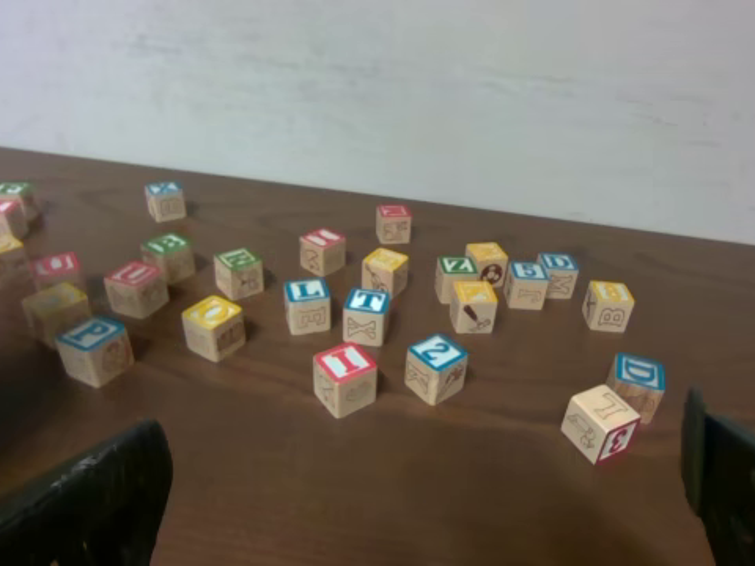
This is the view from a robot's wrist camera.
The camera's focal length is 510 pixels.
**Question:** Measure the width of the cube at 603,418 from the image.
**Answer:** about 4.5 centimeters

